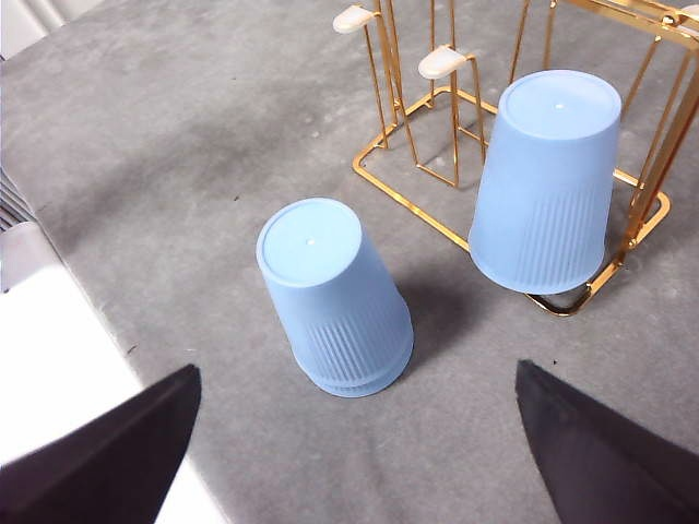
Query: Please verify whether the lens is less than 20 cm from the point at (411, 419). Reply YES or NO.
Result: NO.
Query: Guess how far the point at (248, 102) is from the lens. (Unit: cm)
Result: 52.4 cm.
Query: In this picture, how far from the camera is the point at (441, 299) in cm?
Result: 35.6 cm.
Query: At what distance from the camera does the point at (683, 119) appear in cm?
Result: 23.8 cm.
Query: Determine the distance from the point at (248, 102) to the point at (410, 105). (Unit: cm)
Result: 17.5 cm.
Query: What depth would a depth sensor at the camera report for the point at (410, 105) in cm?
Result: 47.2 cm.
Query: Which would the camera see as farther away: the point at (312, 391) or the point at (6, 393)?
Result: The point at (6, 393).
